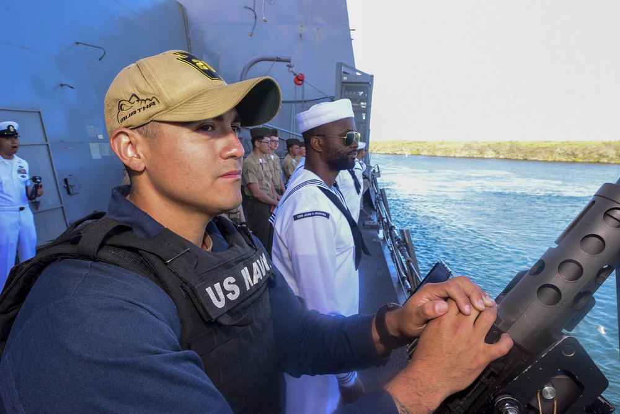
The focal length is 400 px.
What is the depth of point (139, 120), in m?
0.66
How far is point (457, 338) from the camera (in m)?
0.62
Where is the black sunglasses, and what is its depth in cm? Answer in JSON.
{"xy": [347, 137], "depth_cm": 135.2}
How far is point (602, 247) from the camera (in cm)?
65.7
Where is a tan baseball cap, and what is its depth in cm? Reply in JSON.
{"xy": [185, 94], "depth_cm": 66.5}
